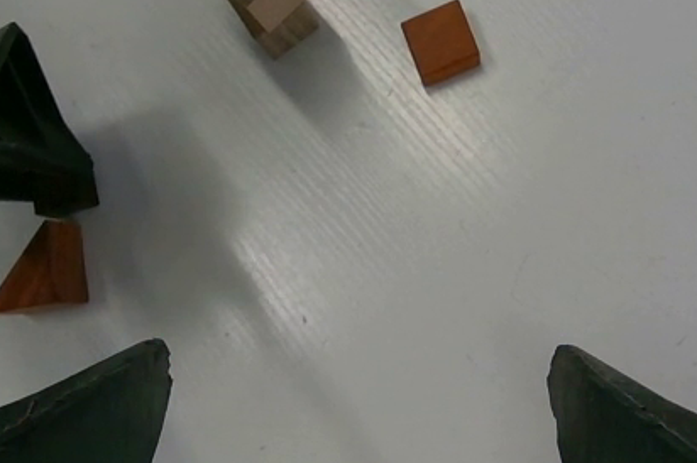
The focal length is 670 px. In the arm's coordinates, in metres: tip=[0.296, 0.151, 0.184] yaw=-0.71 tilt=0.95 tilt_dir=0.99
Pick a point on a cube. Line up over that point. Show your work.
Cube: at (439, 43)
Where the gripper would land: (437, 336)
Error right in the image ≈ 0.003 m
Error up in the image ≈ 0.138 m
Image right, in the arm's axes = (cos(yaw), sin(yaw)) = (cos(-0.71), sin(-0.71)) = (0.758, -0.652)
Image up, in the arm's axes = (-sin(yaw), cos(yaw)) = (0.652, 0.758)
Move = error right × image right + error up × image up = 0.003 × (0.758, -0.652) + 0.138 × (0.652, 0.758) = (0.092, 0.103) m
Goal = tip + move = (0.296, 0.151) + (0.092, 0.103) = (0.388, 0.254) m
Distance to move = √(0.092² + 0.103²) = 0.138 m
Lined up to begin with (within 0.02 m)? 0.138 ≥ 0.02, so no
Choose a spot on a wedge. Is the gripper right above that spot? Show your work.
Wedge: at (39, 274)
Where the gripper would land: (437, 336)
Error right in the image ≈ -0.195 m
Error up in the image ≈ 0.029 m
Image right, in the arm's axes = (cos(yaw), sin(yaw)) = (cos(-0.71), sin(-0.71)) = (0.758, -0.652)
Image up, in the arm's axes = (-sin(yaw), cos(yaw)) = (0.652, 0.758)
Move = error right × image right + error up × image up = -0.195 × (0.758, -0.652) + 0.029 × (0.652, 0.758) = (-0.129, 0.149) m
Goal = tip + move = (0.296, 0.151) + (-0.129, 0.149) = (0.167, 0.300) m
Distance to move = √((-0.129)² + 0.149²) = 0.197 m
Lined up (within 0.02 m)? 0.197 ≥ 0.02, so no
